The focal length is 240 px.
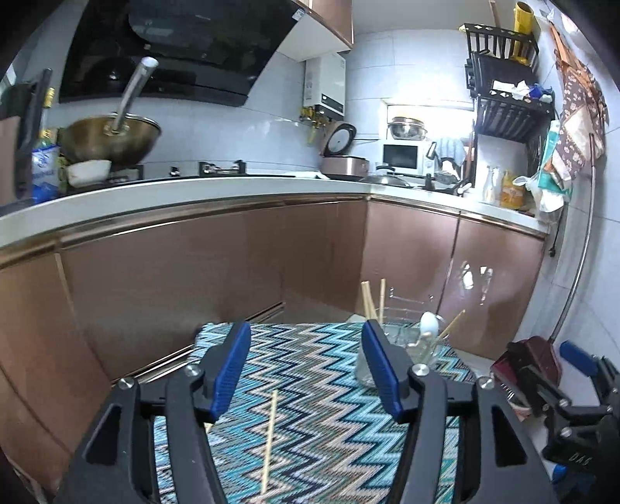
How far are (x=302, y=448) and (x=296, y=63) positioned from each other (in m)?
1.83

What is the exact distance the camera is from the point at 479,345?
901 mm

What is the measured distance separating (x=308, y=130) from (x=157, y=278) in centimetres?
143.3

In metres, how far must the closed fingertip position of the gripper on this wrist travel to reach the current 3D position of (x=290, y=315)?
0.71

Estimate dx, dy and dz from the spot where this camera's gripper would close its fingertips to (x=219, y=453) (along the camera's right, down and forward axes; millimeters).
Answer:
(-125, 238, 107)

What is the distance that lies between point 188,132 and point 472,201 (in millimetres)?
1271

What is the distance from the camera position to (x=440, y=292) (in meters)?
1.00

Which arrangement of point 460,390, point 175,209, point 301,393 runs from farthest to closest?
point 175,209
point 301,393
point 460,390

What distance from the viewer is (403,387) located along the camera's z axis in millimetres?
72

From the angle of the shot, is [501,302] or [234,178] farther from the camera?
[501,302]

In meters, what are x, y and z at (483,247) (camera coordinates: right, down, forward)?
(0.767, -0.060, 0.826)

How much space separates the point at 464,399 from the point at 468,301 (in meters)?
1.10

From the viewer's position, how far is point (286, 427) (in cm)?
29.8

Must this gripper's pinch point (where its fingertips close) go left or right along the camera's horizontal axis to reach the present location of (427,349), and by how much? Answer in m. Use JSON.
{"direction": "right", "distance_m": 0.192}

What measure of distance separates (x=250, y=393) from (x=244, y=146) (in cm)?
114.8

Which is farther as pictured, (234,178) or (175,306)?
(234,178)

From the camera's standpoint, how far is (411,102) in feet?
4.29

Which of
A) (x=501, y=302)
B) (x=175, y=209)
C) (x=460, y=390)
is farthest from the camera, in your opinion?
(x=501, y=302)

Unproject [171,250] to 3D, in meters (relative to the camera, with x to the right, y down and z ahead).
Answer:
(-0.270, -0.021, 0.419)

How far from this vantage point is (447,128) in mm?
1256

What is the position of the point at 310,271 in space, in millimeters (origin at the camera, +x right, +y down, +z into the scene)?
(13, 36, 854)

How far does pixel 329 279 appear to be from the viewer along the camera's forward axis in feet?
3.22

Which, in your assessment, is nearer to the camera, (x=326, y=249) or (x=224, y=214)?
(x=224, y=214)

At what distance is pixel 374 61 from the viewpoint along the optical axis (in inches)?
51.34

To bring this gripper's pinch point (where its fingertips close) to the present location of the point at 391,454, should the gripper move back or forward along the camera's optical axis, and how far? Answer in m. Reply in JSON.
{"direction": "forward", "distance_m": 0.113}

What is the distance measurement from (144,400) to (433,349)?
382 mm

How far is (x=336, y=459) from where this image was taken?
244mm
